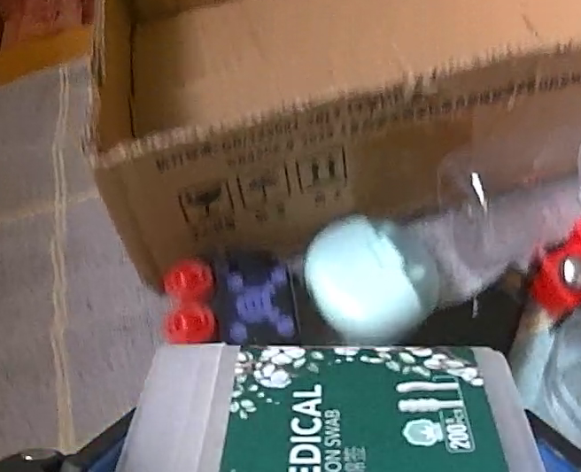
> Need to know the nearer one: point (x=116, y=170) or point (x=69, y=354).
Point (x=116, y=170).
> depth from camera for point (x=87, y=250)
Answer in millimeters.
315 mm.
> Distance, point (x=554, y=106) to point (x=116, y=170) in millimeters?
184 mm.
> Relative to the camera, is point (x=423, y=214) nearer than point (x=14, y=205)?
Yes.
